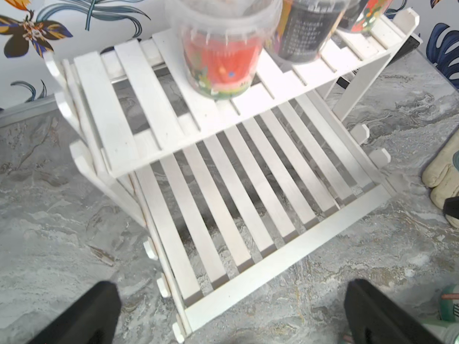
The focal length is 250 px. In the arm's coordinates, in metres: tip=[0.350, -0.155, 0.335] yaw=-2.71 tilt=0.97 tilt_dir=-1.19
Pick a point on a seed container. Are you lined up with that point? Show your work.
Seed container: pixel (221, 33)
Spot straight below the gripper: (219, 298)
Gap right in the picture ≈ -0.008 m
Gap up in the picture ≈ 0.112 m
Picture right, in the arm's axes = (cos(yaw), sin(yaw)) = (cos(-2.71), sin(-2.71)) = (-0.908, -0.418)
Picture up, in the arm's axes = (-sin(yaw), cos(yaw)) = (0.418, -0.908)
Move = gap right × picture right + gap up × picture up = -0.008 × (-0.908, -0.418) + 0.112 × (0.418, -0.908) = (0.054, -0.098) m
Goal = tip + move = (0.350, -0.155) + (0.054, -0.098) = (0.404, -0.253) m
Distance to move = √(0.054² + (-0.098)²) = 0.112 m
Lined up (within 0.02 m)? 0.112 ≥ 0.02, so no
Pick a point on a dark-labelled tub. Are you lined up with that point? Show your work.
Dark-labelled tub: pixel (314, 22)
Spot straight below the gripper: (219, 298)
Gap right in the picture ≈ 0.055 m
Gap up in the picture ≈ 0.154 m
Picture right, in the arm's axes = (cos(yaw), sin(yaw)) = (cos(-2.71), sin(-2.71)) = (-0.908, -0.418)
Picture up, in the arm's axes = (-sin(yaw), cos(yaw)) = (0.418, -0.908)
Move = gap right × picture right + gap up × picture up = 0.055 × (-0.908, -0.418) + 0.154 × (0.418, -0.908) = (0.014, -0.163) m
Goal = tip + move = (0.350, -0.155) + (0.014, -0.163) = (0.364, -0.318) m
Distance to move = √(0.014² + (-0.163)²) = 0.164 m
Lined up (within 0.02 m)? 0.164 ≥ 0.02, so no
